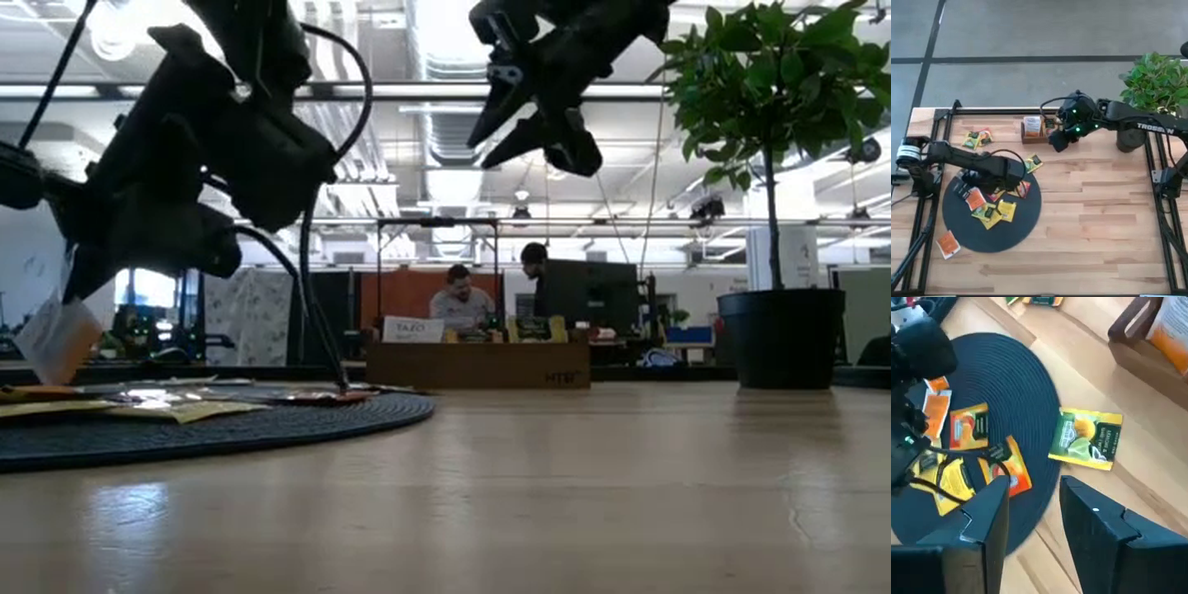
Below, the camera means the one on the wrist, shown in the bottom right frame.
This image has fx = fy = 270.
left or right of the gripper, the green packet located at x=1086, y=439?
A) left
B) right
B
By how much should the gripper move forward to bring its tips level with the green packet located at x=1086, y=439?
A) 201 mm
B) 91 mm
A
